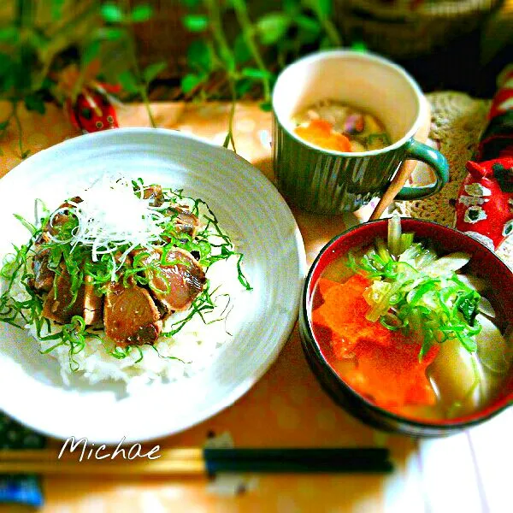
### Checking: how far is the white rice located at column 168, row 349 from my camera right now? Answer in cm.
Approx. 44.9 cm.

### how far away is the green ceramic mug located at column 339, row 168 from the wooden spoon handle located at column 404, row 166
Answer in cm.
Approx. 4.2 cm.

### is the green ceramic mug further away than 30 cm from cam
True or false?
True.

